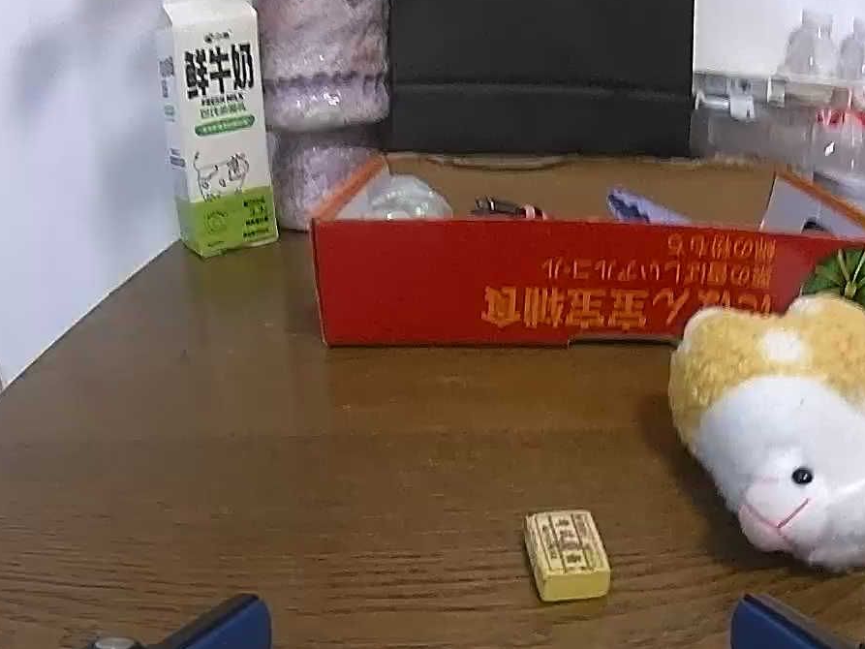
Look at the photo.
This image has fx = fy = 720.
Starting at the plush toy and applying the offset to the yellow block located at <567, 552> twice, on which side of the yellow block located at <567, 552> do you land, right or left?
left

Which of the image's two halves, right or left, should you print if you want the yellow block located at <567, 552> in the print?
right

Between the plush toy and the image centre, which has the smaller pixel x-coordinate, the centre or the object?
the centre

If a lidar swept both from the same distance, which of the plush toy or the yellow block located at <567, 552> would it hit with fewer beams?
the yellow block

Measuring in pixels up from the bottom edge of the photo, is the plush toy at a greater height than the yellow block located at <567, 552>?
yes

